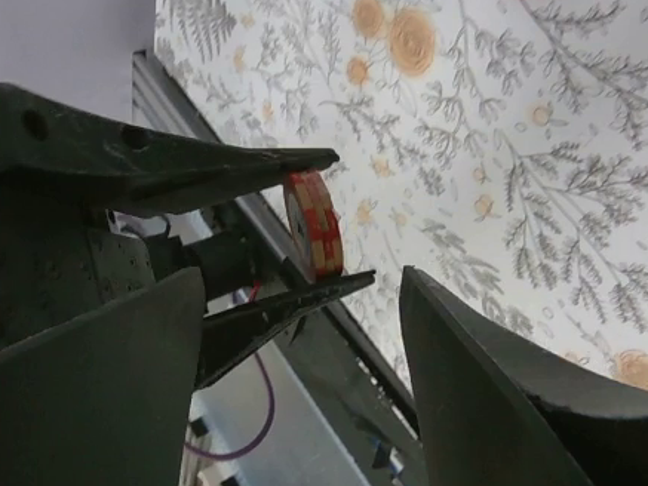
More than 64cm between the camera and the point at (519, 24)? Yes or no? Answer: No.
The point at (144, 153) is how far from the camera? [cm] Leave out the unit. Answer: 16.2
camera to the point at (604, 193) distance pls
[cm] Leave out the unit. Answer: 27.9
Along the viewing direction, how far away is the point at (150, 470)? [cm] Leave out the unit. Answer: 10.0
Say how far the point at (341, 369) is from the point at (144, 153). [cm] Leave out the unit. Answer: 40.1
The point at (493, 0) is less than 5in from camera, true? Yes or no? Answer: No.
